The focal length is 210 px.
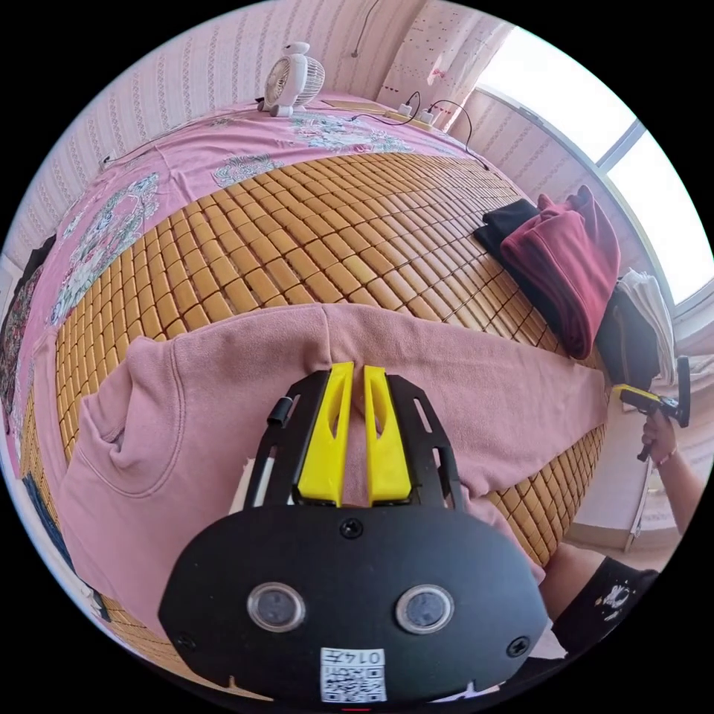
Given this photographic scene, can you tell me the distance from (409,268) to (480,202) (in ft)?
1.06

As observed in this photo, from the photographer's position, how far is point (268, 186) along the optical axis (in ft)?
0.70

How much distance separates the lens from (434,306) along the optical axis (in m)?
0.21

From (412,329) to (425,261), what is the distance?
11.0 cm

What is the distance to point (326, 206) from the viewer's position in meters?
0.22

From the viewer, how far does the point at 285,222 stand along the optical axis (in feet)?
0.65

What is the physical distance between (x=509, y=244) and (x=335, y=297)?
264mm

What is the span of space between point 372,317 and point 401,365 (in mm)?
46

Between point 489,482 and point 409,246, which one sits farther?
point 409,246

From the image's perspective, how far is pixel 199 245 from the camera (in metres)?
0.17

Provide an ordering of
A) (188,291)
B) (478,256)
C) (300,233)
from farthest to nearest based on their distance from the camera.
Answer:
(478,256)
(300,233)
(188,291)

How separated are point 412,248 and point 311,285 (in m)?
0.13

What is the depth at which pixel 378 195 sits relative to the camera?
0.25 meters

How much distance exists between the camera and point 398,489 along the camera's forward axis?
0.199 ft

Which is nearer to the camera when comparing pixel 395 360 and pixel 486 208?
pixel 395 360

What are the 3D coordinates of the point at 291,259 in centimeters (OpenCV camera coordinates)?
(-7.0, -10.3, 18.7)

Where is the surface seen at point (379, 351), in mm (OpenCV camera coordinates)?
(15, -10, 165)

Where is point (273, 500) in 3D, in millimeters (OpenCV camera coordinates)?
(-28, 43, 54)

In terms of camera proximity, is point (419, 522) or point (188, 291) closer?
point (419, 522)

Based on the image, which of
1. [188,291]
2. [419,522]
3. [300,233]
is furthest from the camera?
[300,233]

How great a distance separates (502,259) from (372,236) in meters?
0.20

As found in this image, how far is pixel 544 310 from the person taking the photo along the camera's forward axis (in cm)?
24.3

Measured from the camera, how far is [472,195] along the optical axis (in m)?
0.32
